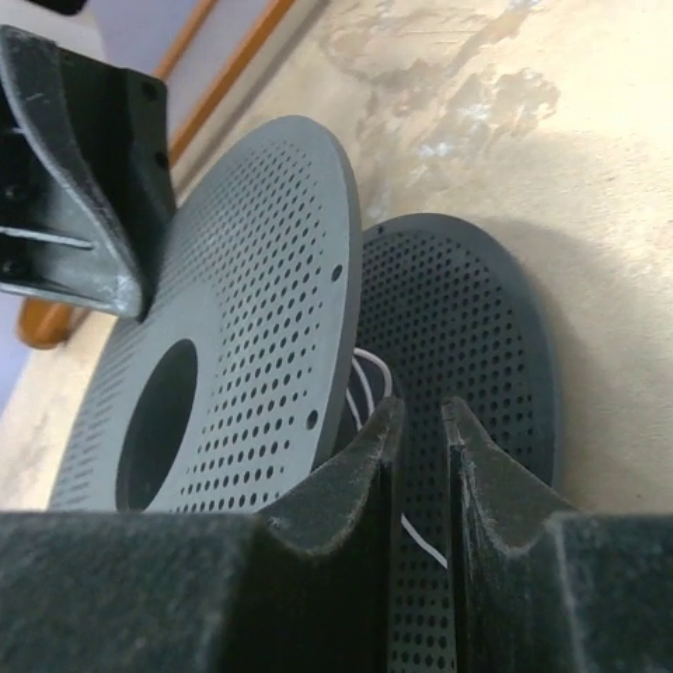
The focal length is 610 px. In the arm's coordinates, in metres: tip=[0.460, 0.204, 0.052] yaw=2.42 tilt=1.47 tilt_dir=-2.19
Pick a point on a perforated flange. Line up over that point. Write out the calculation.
Perforated flange: pixel (212, 405)
Going straight down, the gripper lands at: (421, 408)
Gap right in the image ≈ -0.042 m
Gap up in the image ≈ 0.004 m
Image right, in the arm's axes = (cos(yaw), sin(yaw)) = (cos(2.42), sin(2.42)) = (-0.751, 0.661)
Image up, in the arm's axes = (-sin(yaw), cos(yaw)) = (-0.661, -0.751)
Move = gap right × image right + gap up × image up = -0.042 × (-0.751, 0.661) + 0.004 × (-0.661, -0.751) = (0.029, -0.031) m
Goal = tip + move = (0.460, 0.204) + (0.029, -0.031) = (0.489, 0.173) m
Distance to move = √(0.029² + (-0.031)²) = 0.042 m
Lined up before the move (within 0.02 m)? 0.042 ≥ 0.02, so no
